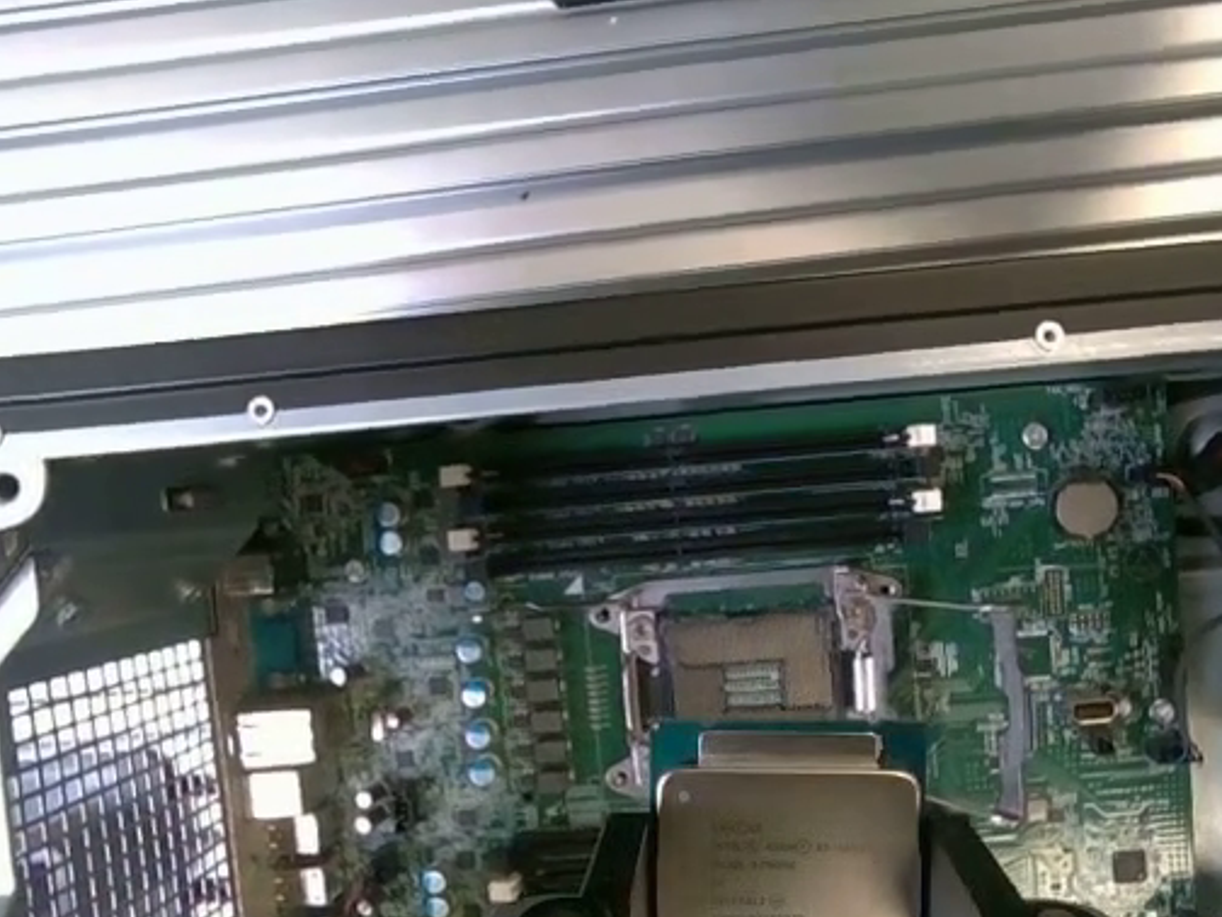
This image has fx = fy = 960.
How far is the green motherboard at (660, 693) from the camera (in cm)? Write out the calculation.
Actual size ≈ 27.7 cm
Endpoints: (351, 711), (1174, 664)
Apparent size = √((1174 - 351)² + (711 - 664)²) = 824 px
Distance from the camera = focal length × actual size / apparent size = 960 × 27.7 / 824 = 32.3 cm
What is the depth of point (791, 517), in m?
0.32
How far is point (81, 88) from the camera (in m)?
0.34
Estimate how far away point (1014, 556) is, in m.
0.32
